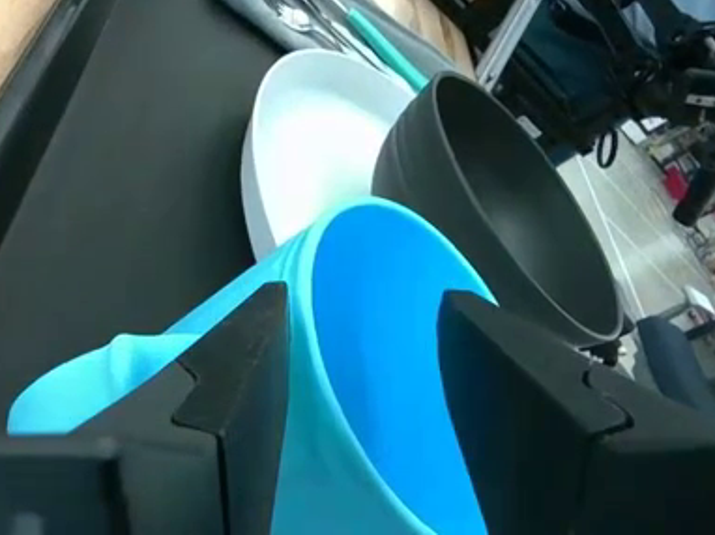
To aim the arm at the blue cup, jog it 0.00 m to the left and 0.02 m down.
The distance between the lens and the blue cup is 0.10 m.
The lateral correction needed for the dark bowl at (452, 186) is to the right.
